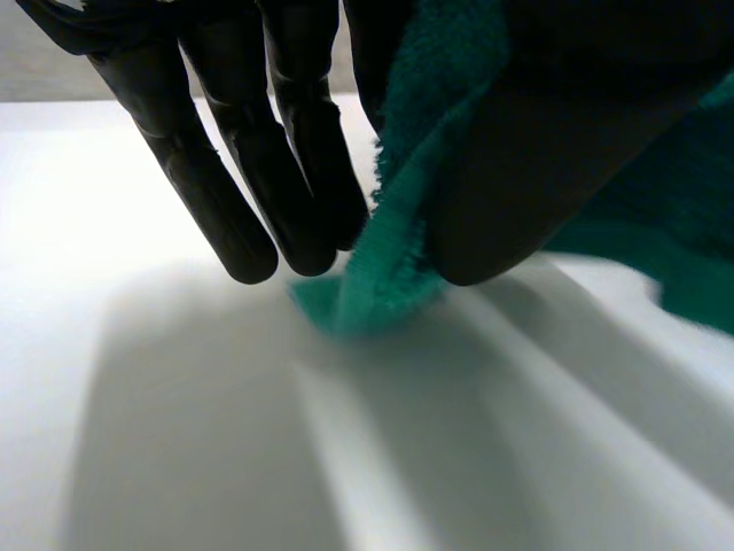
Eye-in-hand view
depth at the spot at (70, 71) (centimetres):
52
